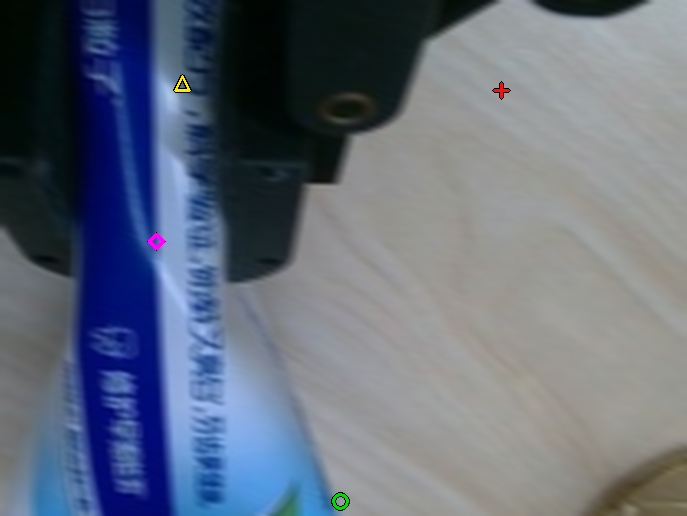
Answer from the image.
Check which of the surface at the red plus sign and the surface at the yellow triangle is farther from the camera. surface at the red plus sign
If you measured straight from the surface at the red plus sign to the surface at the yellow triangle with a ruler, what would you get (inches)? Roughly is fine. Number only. 3
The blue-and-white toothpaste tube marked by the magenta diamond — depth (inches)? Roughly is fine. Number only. 3
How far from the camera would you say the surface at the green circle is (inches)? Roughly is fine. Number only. 7
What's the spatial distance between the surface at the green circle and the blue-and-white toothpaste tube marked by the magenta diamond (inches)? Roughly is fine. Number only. 4
